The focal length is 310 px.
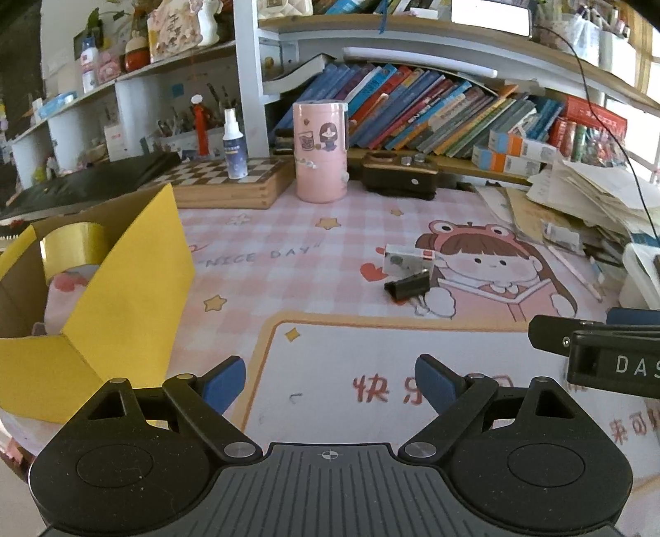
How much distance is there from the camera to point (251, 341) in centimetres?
26.7

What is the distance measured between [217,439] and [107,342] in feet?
0.49

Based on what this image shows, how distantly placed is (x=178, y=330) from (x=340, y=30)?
61.2cm

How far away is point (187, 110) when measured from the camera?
771 mm

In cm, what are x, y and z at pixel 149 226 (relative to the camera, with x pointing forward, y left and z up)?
(23.1, 15.9, 5.1)

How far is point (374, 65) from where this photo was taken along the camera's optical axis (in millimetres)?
505

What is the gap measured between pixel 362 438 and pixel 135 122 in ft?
2.96

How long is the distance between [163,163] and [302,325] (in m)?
0.56

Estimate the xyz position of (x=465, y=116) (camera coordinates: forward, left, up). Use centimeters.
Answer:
(52.7, -27.7, 34.9)

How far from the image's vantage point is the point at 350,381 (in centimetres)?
23.5

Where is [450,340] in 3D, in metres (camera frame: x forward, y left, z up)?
(0.261, -0.106, -0.050)

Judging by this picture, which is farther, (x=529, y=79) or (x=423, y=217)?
(x=529, y=79)

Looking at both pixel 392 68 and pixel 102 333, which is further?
pixel 392 68

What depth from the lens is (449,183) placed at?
559 millimetres

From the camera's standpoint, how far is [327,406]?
0.22 m

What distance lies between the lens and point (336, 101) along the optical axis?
1.339 ft

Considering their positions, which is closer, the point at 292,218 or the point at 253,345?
the point at 253,345

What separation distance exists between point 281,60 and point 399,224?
1.938ft

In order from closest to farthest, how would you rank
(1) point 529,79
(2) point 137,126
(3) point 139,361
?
1. (3) point 139,361
2. (1) point 529,79
3. (2) point 137,126

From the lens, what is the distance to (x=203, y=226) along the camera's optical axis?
0.44m

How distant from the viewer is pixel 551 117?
466mm

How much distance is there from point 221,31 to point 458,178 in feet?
1.88

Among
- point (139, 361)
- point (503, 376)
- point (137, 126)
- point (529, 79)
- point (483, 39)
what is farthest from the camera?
point (137, 126)
